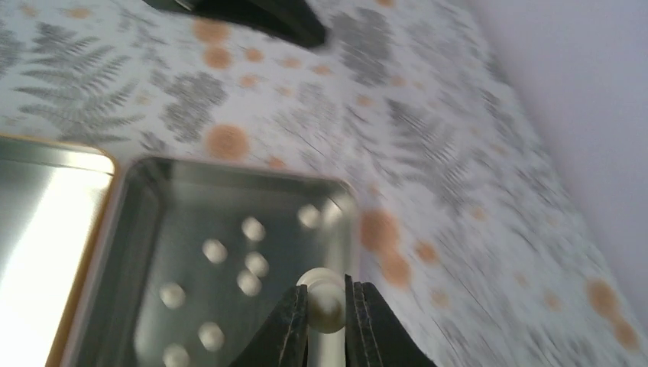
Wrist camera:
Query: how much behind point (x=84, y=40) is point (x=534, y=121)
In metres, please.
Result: 0.109 m.
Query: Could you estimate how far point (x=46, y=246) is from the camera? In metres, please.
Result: 0.254 m.
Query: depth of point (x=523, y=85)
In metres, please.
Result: 0.445 m.
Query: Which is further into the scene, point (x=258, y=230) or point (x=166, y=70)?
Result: Point (x=166, y=70).
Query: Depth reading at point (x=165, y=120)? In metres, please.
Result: 0.319 m.
